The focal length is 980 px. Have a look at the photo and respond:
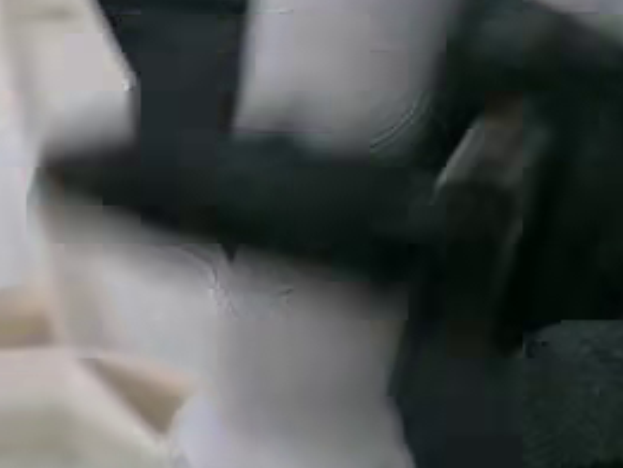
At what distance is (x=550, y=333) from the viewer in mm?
105

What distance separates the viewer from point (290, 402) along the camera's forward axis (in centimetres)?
19.5

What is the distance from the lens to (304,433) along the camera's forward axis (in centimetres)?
19.8

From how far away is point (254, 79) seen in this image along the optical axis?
18.2 cm

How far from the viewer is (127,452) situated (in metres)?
0.210

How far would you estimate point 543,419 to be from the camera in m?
0.100

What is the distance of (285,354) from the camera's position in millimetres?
190

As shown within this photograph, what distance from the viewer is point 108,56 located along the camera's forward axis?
1.505 ft

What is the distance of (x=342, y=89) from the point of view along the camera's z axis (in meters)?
0.172
